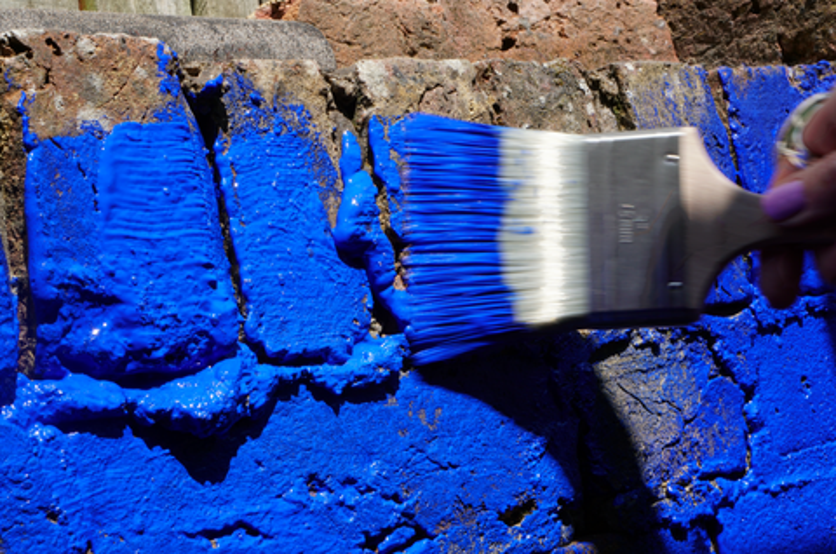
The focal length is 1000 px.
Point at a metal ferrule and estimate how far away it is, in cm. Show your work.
Position in the image: (636, 229)
Edge pixels: (633, 133), (643, 323)
Size in the image = sqrt((643 - 633)^2 + (323 - 133)^2) = 190 px
Real size: about 6.7 cm
Depth = focal length * real size / size in the image = 1000 * 6.7 / 190 = 35.3 cm
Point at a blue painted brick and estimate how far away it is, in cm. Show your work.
Position in the image: (288, 230)
Edge pixels: (242, 77), (319, 359)
Size in the image = sqrt((319 - 242)^2 + (359 - 77)^2) = 292 px
Real size: about 10.8 cm
Depth = focal length * real size / size in the image = 1000 * 10.8 / 292 = 37.0 cm
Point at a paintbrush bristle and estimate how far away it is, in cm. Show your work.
Position in the image: (492, 232)
Edge pixels: (479, 345), (502, 128)
Size in the image = sqrt((502 - 479)^2 + (345 - 128)^2) = 218 px
Real size: about 8.2 cm
Depth = focal length * real size / size in the image = 1000 * 8.2 / 218 = 37.6 cm
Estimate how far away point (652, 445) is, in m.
0.421
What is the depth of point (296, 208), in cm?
37.3
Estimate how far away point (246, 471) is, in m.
0.354
